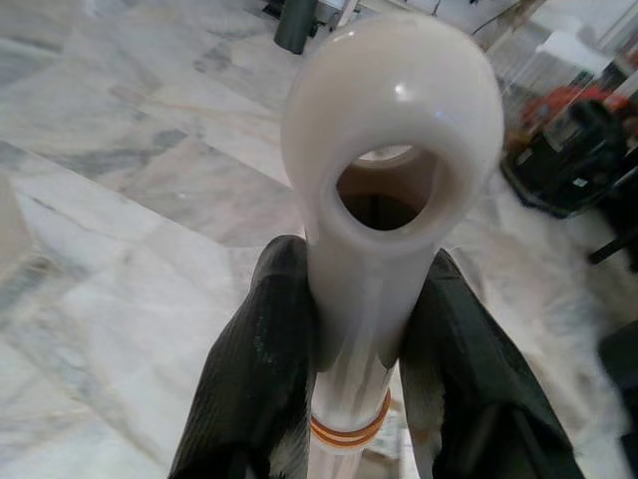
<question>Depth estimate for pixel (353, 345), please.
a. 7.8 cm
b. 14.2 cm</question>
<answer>a. 7.8 cm</answer>
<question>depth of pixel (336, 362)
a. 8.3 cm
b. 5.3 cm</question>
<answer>a. 8.3 cm</answer>
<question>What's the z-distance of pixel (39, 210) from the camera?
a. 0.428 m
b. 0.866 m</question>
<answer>b. 0.866 m</answer>
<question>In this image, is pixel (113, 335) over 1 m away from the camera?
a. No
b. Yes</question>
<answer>a. No</answer>
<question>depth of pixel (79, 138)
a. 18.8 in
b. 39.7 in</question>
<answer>b. 39.7 in</answer>
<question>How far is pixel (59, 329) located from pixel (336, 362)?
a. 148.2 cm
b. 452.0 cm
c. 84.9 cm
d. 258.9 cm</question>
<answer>c. 84.9 cm</answer>
